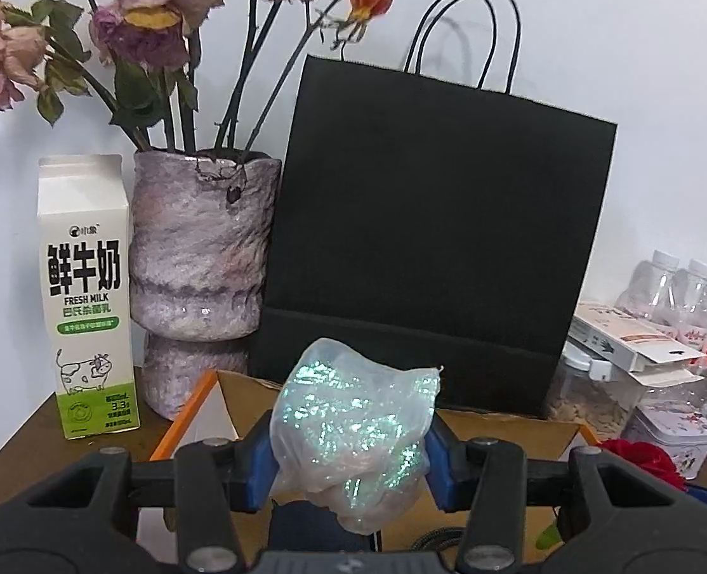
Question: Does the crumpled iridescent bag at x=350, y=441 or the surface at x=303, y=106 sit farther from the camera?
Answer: the surface at x=303, y=106

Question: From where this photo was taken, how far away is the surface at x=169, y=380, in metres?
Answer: 0.392 metres

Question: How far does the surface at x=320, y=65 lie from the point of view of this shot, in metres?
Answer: 0.329 metres

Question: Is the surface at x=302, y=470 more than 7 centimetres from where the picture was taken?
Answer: yes

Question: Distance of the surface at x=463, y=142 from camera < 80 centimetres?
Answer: yes

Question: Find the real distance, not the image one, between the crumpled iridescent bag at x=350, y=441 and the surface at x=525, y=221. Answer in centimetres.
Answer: 27.7 centimetres

